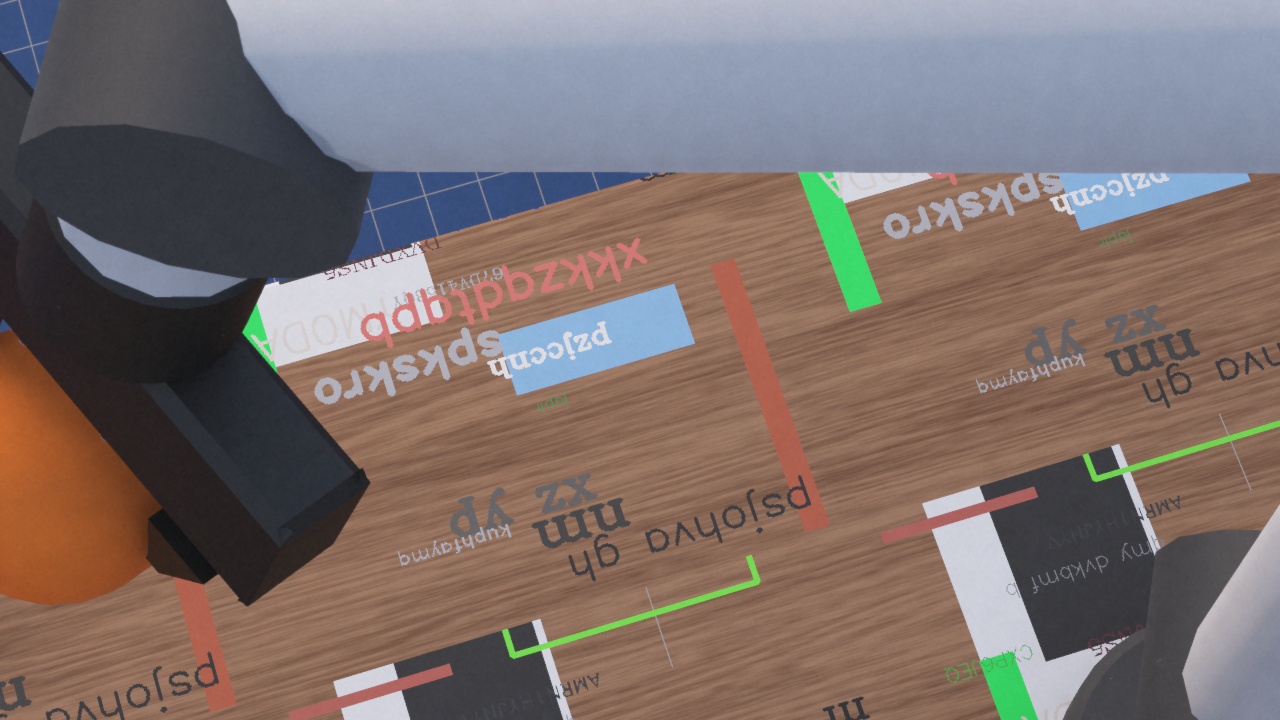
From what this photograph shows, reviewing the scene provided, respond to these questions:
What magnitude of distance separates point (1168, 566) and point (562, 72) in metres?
0.363

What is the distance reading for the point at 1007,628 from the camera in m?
1.002

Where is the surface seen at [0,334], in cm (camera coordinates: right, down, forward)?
(-17.9, -0.7, 85.5)

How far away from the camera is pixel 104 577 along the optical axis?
2.778 ft

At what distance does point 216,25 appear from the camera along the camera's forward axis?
63.6cm

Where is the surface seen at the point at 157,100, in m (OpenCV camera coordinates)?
(-0.099, -0.053, 0.629)

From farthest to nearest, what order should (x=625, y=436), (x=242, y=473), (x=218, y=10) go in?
(x=625, y=436), (x=242, y=473), (x=218, y=10)

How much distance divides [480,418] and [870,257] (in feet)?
0.476

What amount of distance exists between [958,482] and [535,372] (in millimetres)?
146

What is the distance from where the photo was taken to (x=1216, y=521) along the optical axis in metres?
1.017

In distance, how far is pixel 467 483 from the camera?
3.337 ft

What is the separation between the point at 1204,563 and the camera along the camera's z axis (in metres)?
0.877

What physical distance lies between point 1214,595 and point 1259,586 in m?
0.100

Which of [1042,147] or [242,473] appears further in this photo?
[242,473]

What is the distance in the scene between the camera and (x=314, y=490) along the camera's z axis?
30.17 inches

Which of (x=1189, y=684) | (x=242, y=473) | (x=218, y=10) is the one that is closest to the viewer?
(x=218, y=10)

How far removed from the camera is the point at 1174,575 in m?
0.884

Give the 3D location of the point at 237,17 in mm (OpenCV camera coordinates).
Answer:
(-84, -71, 636)

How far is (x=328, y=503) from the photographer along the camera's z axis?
2.521 feet

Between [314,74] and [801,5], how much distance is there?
0.119 metres

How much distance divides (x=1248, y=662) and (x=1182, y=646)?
7.6 cm

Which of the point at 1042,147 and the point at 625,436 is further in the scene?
the point at 625,436

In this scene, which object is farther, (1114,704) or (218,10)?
(1114,704)
